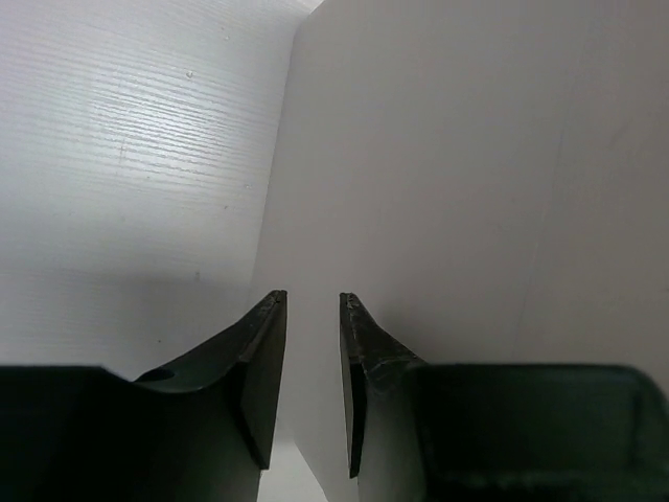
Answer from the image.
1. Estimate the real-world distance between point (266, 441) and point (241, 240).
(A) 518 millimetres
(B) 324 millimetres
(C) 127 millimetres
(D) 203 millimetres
D
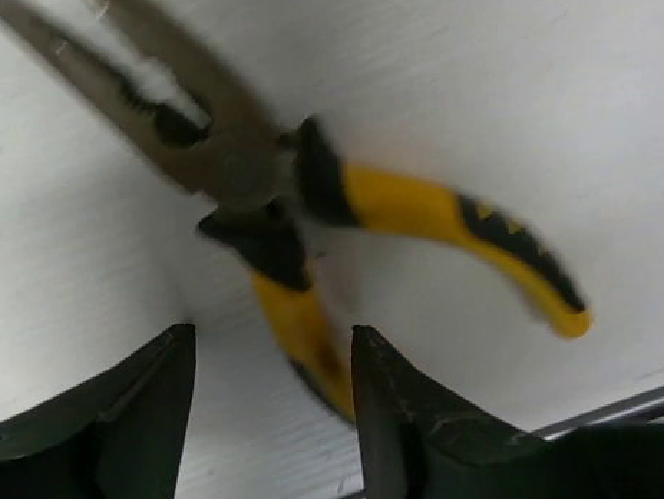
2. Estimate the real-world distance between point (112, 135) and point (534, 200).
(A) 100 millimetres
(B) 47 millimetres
A
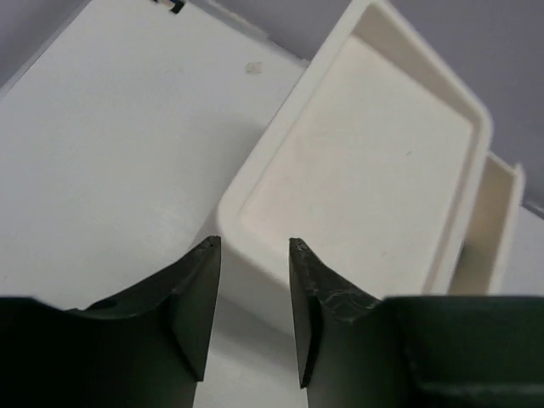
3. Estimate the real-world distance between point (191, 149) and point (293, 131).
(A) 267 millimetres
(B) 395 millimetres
A
